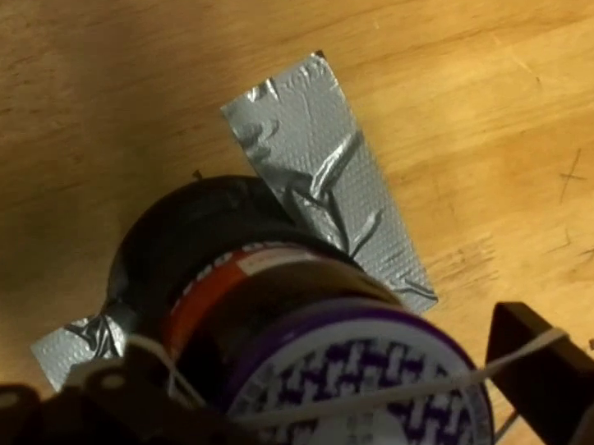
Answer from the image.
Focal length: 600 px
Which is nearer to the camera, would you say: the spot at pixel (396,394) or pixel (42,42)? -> The spot at pixel (396,394)
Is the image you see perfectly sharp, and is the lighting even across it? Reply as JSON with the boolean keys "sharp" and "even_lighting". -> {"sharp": false, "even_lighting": false}
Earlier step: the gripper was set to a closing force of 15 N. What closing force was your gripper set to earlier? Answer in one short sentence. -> The gripper was set to a closing force of 15 N.
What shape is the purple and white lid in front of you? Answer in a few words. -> Round, like a disc
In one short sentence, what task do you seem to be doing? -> I seem to be gripping or reaching for a jar that sits in a black holder taped to a wooden surface.
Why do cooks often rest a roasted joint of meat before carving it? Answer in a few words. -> So it keeps more juices
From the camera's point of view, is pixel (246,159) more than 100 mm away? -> Yes
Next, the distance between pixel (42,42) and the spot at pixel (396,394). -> 176 mm
